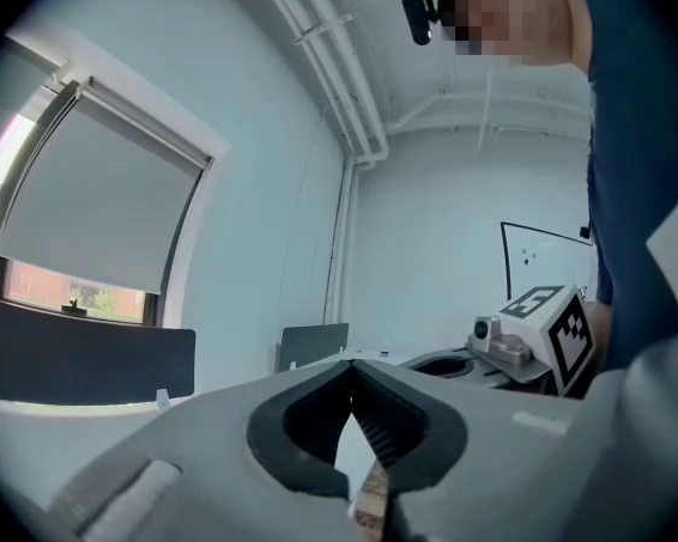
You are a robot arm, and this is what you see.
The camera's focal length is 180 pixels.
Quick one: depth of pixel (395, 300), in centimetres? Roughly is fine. 155
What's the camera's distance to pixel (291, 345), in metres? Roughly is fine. 0.92
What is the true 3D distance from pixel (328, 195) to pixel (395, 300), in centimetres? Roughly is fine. 110
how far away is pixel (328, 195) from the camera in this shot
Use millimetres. 1506
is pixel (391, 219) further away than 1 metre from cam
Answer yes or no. Yes
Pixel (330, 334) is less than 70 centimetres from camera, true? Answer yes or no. No
